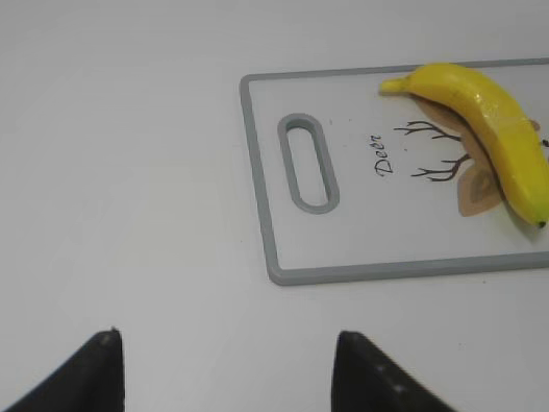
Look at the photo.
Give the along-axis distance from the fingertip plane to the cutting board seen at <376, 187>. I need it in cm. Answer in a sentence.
In the gripper's forward direction, the gap from the tips to the cutting board seen at <376, 187> measures 31.2 centimetres.
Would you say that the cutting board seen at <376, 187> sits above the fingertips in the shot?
Yes.
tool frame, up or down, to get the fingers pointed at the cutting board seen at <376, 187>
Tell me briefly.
It's down in the gripper's frame.
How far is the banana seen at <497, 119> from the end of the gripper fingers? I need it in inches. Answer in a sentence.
The banana seen at <497, 119> is located 15.8 inches from the end effector's fingertips.
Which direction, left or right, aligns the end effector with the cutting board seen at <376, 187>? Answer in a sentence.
Relative to the gripper, the cutting board seen at <376, 187> is on the right.
